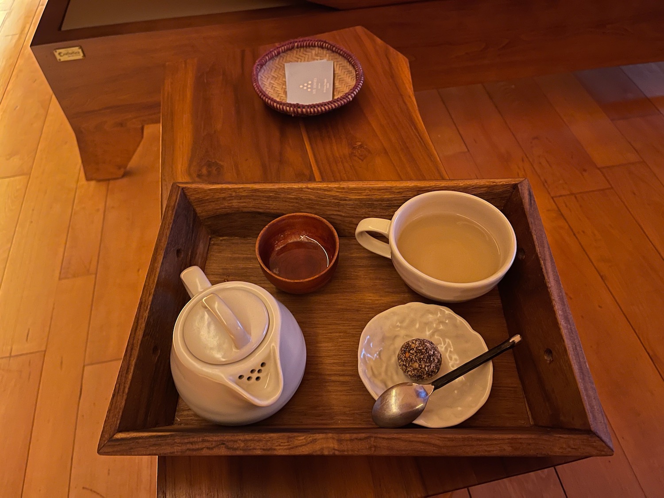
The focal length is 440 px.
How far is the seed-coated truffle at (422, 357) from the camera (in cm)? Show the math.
Edge pixels: (397, 359), (441, 359)
Real size: about 5.1 cm
Apparent size = 441 - 397 = 44 px
Distance from the camera = focal length * real size / apparent size = 440 * 5.1 / 44 = 51.0 cm
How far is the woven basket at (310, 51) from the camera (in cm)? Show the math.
Edge pixels: (251, 77), (363, 77)
Real size: about 23.0 cm
Apparent size = 363 - 251 = 112 px
Distance from the camera = focal length * real size / apparent size = 440 * 23.0 / 112 = 90.4 cm
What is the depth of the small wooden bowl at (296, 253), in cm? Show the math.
Edge pixels: (255, 250), (339, 250)
Real size: about 11.4 cm
Apparent size = 339 - 255 = 84 px
Distance from the camera = focal length * real size / apparent size = 440 * 11.4 / 84 = 59.7 cm
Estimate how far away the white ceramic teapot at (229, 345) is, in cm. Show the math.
Edge pixels: (237, 281), (237, 424)
Real size: about 14.2 cm
Apparent size = 424 - 281 = 143 px
Distance from the camera = focal length * real size / apparent size = 440 * 14.2 / 143 = 43.7 cm
